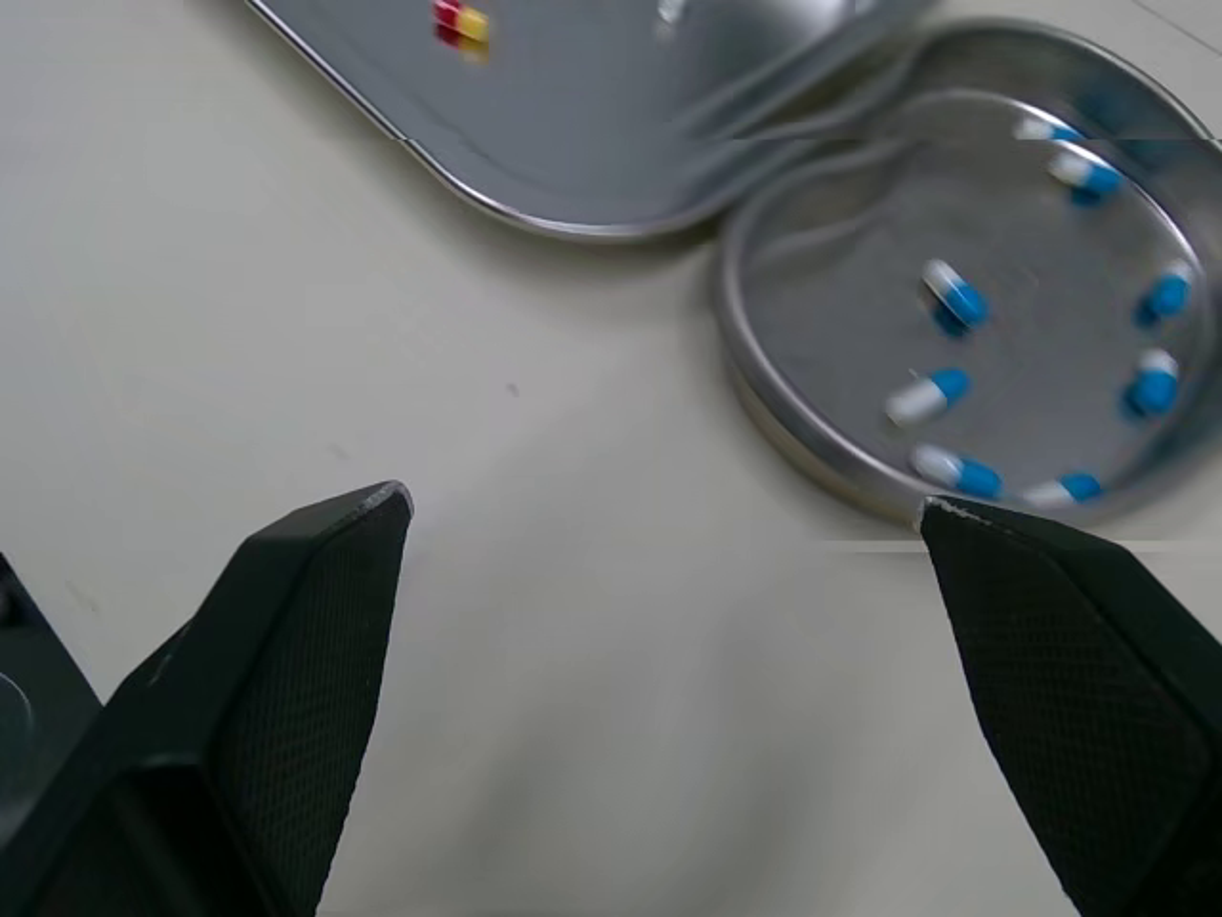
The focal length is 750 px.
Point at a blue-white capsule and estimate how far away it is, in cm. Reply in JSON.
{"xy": [940, 467], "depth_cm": 17.2}
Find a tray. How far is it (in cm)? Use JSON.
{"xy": [829, 329], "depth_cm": 19.5}
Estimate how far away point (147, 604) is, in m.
0.144
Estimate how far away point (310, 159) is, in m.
0.200
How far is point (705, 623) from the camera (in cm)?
15.6
